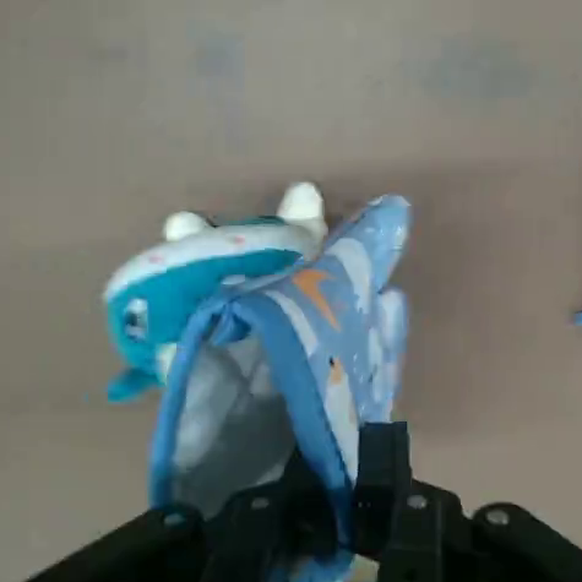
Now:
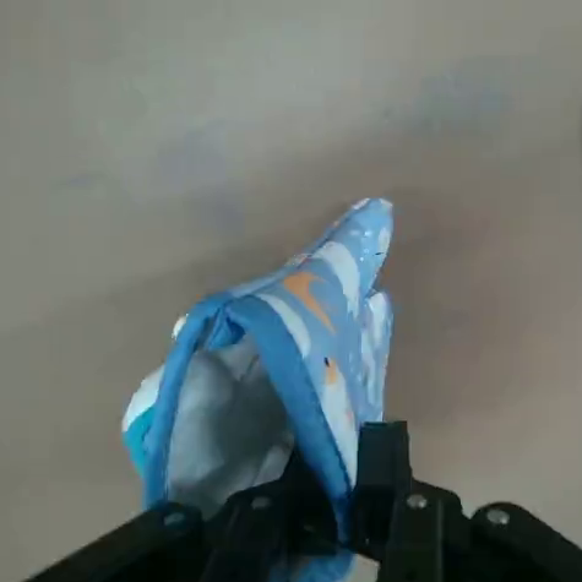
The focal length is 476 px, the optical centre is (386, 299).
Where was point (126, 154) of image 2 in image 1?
[160, 42]
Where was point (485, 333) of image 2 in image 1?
[459, 301]
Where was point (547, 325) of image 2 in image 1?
[518, 307]
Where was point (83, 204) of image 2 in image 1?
[109, 80]
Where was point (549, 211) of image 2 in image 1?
[543, 197]
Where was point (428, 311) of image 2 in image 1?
[410, 266]
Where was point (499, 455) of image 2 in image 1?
[447, 425]
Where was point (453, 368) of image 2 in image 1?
[422, 328]
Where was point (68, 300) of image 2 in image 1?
[71, 171]
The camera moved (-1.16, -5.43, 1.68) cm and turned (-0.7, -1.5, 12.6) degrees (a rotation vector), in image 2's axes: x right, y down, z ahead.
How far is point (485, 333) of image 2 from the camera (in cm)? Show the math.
Match in image 1: (459, 301)
Lens distortion: small
With the camera's turn undone = (459, 301) rotated by (0.7, 1.5, -12.6) degrees = (470, 278)
Disparity in y = 278 - 333 = -55 px
Pixels from centre = 278 - 299 = -21 px
Depth = (focal length * move down - pixels from centre * move ahead) / disparity = (476 * (-5.43) - (-21) * 1.68) / (-55) = (-2584.68 - (-35.28)) / (-55) = -2549.4 / (-55) = 46.4 cm
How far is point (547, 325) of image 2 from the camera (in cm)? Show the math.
Match in image 1: (518, 307)
Lens distortion: small
With the camera's turn undone = (518, 307) rotated by (0.7, 1.5, -12.6) degrees = (529, 271)
Disparity in y = 271 - 325 = -54 px
Pixels from centre = 271 - 299 = -28 px
Depth = (focal length * move down - pixels from centre * move ahead) / disparity = (476 * (-5.43) - (-28) * 1.68) / (-54) = (-2584.68 - (-47.04)) / (-54) = -2537.64 / (-54) = 47.0 cm
